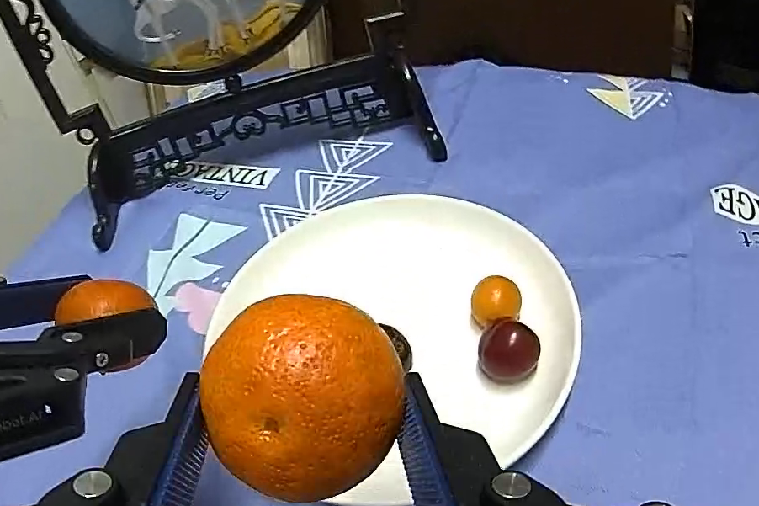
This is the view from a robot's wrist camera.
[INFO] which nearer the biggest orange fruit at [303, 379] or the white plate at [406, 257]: the biggest orange fruit
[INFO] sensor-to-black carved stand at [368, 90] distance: 21 in
